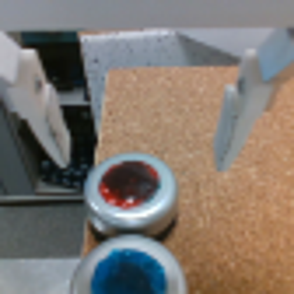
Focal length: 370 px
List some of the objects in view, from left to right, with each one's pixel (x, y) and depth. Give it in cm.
silver blue-topped jar: [124, 194], 25.7 cm
silver blue-topped jar: [134, 264], 21.2 cm

